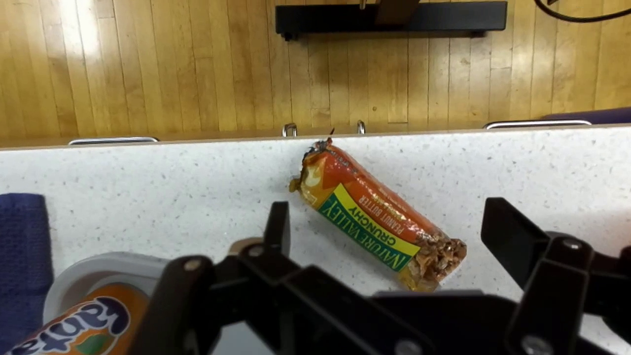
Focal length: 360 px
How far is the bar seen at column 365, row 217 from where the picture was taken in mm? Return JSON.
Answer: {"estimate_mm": 232}
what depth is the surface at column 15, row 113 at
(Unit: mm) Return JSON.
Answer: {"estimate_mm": 1140}
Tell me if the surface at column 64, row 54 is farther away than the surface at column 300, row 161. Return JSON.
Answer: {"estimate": true}
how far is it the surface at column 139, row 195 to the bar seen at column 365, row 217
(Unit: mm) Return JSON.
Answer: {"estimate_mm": 169}
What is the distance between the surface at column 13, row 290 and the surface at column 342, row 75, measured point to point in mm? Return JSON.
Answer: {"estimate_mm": 889}
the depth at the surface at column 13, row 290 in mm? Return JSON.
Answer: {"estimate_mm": 271}
